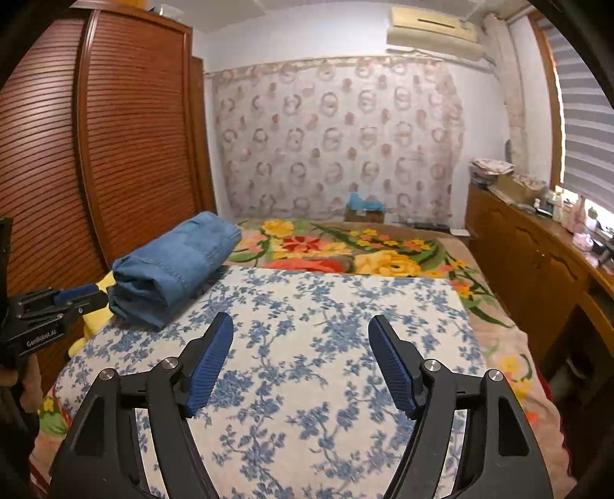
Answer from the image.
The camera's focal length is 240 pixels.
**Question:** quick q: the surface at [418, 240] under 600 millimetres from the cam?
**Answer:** no

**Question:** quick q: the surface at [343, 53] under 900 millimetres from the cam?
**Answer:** no

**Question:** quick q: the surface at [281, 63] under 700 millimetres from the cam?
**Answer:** no

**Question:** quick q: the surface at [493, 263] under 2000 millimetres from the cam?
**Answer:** yes

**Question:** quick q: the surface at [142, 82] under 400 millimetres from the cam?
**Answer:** no

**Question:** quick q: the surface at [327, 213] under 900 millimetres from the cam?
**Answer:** no

